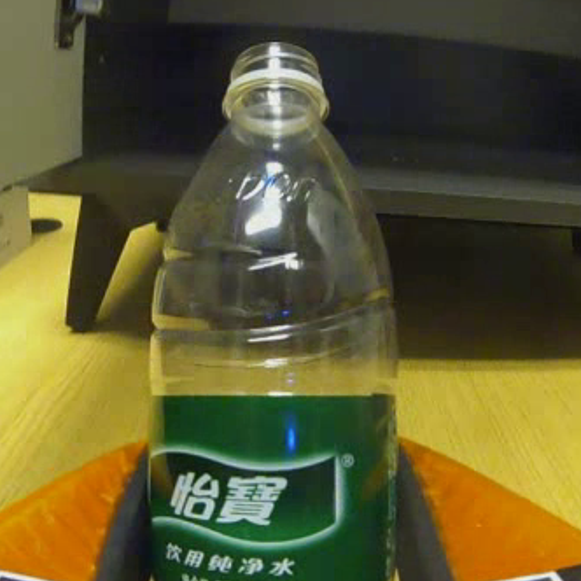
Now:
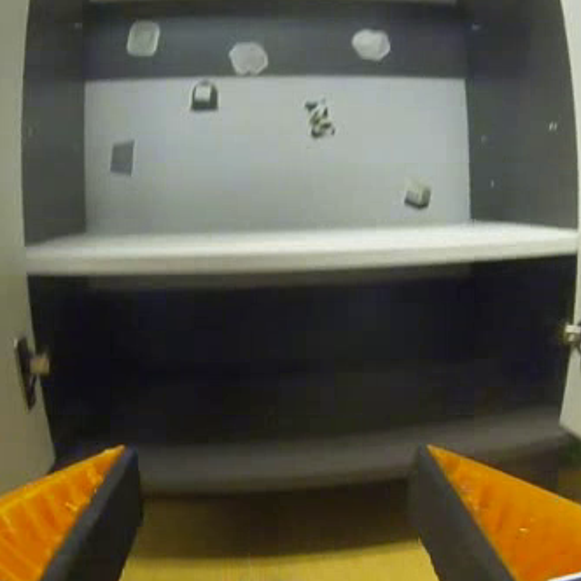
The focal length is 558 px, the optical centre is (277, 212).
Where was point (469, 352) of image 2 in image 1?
out of view
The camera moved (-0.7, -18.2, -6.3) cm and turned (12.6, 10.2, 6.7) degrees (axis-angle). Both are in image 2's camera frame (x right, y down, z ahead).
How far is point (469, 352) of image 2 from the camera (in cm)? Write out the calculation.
In image 1: out of view, so can't triangulate
Estimated depth ~ 64.8 cm
